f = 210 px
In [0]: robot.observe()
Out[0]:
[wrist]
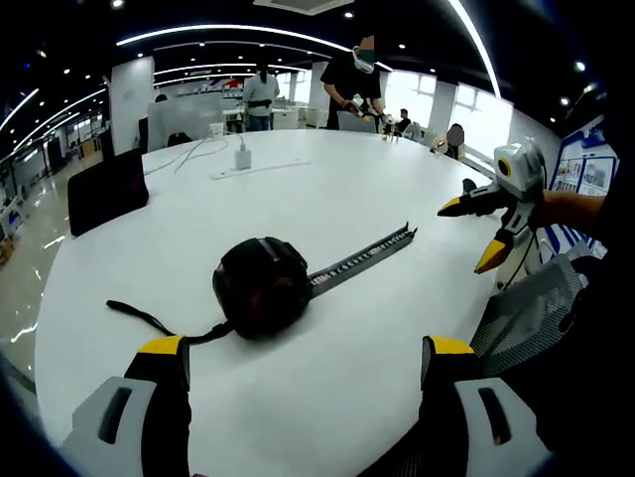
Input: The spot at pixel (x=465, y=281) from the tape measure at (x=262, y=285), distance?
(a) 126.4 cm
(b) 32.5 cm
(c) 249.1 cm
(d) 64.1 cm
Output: b
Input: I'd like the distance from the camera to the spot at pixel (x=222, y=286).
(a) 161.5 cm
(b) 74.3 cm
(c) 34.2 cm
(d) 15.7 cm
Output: d
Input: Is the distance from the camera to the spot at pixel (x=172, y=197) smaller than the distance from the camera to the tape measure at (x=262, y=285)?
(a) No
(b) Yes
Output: a
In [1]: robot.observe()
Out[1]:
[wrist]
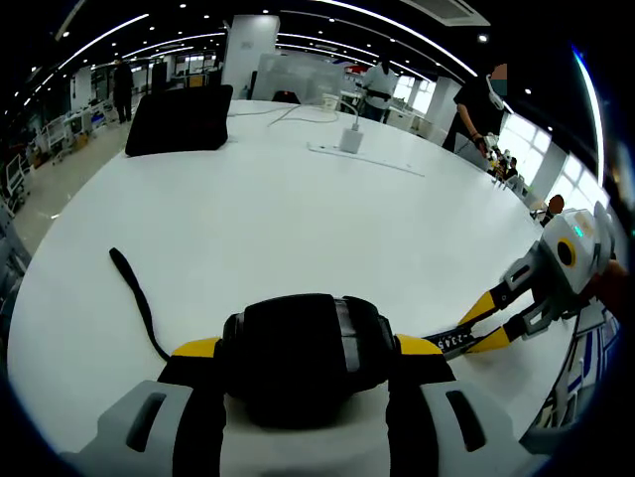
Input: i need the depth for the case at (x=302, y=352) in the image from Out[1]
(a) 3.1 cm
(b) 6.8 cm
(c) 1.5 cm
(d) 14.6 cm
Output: b
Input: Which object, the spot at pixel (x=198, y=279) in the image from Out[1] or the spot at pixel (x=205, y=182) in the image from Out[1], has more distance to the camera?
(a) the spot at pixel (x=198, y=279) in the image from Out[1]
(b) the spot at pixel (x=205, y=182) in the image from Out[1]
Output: b
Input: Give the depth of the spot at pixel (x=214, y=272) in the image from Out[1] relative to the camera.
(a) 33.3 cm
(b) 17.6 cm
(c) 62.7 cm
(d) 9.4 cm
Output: b
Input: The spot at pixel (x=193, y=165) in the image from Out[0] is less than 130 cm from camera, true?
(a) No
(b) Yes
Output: b
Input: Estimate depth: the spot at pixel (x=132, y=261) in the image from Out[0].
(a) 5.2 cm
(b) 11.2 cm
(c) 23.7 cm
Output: c
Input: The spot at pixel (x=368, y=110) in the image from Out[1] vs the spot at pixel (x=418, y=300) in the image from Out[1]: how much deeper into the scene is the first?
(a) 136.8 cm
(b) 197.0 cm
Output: b
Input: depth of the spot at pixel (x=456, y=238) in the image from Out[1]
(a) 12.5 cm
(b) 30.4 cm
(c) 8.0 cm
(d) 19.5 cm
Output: b
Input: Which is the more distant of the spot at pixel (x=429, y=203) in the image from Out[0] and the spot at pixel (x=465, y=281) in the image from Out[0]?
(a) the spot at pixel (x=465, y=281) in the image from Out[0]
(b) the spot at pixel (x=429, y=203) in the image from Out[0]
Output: b
